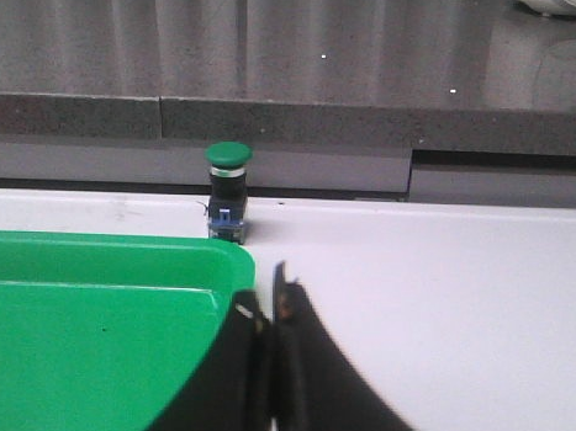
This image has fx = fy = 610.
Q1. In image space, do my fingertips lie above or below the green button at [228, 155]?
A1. The fingertips appear below the green button at [228, 155] in the photo.

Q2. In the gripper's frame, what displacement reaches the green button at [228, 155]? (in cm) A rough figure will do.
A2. Move 3 cm left, 8 cm down and 34 cm forward.

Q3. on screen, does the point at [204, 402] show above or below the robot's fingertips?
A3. The point at [204, 402] appears below the robot's fingertips in the image.

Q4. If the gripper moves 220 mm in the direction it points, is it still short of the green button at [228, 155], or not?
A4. Yes

